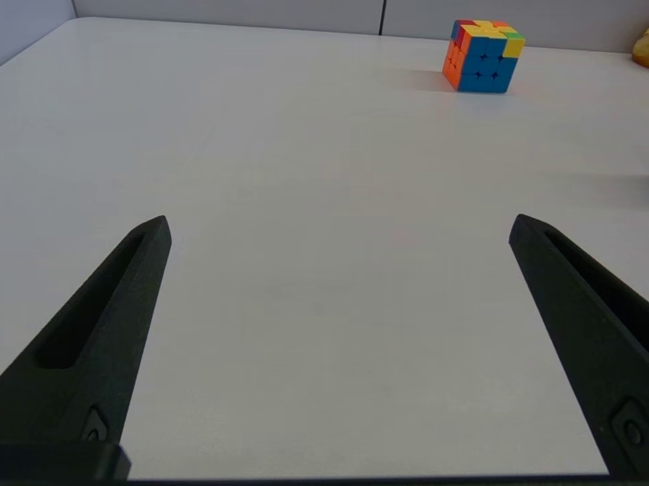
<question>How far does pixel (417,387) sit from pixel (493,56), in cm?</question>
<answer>Best guess: 37.0 centimeters.</answer>
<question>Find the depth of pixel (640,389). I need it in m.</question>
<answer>Maybe 0.074 meters.</answer>
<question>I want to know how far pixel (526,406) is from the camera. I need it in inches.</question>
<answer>7.7 inches, roughly.</answer>
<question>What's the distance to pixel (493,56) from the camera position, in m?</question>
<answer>Pixel (493,56) sits about 0.439 meters away.</answer>
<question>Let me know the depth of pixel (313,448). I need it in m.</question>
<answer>Around 0.174 meters.</answer>
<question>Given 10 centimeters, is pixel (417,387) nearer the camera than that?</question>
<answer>no</answer>
